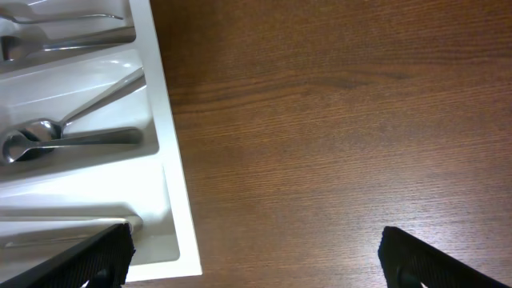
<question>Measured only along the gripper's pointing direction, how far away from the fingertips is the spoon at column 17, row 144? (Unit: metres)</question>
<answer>Roughly 0.196 metres.</answer>
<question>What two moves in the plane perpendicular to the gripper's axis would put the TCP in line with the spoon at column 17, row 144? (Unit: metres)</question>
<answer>0.275 metres to the left, 0.054 metres down.</answer>
